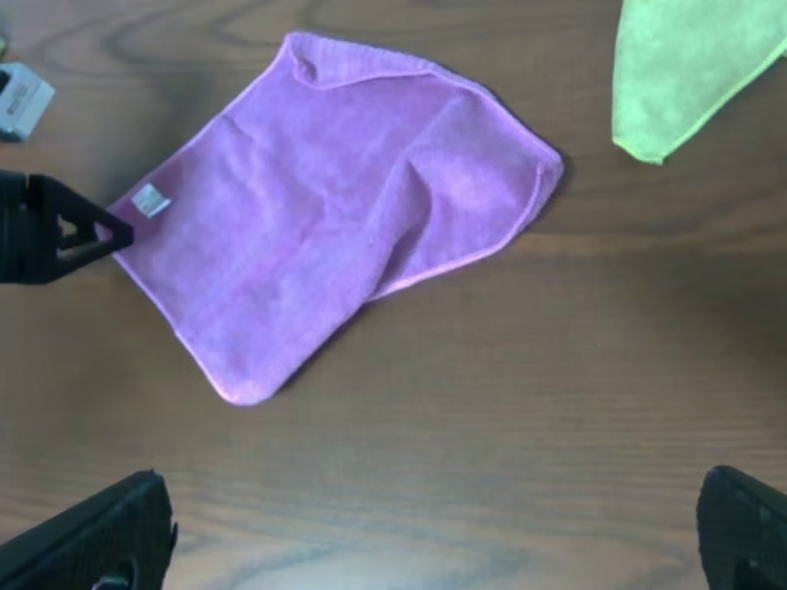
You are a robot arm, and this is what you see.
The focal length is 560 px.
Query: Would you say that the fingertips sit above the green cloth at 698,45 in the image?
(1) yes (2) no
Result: 2
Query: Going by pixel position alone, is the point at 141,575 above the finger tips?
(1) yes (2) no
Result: 2
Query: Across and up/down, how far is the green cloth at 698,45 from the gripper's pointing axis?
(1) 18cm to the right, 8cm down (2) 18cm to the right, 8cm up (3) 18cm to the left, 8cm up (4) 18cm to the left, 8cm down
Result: 2
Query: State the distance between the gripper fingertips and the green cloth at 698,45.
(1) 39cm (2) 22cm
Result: 1
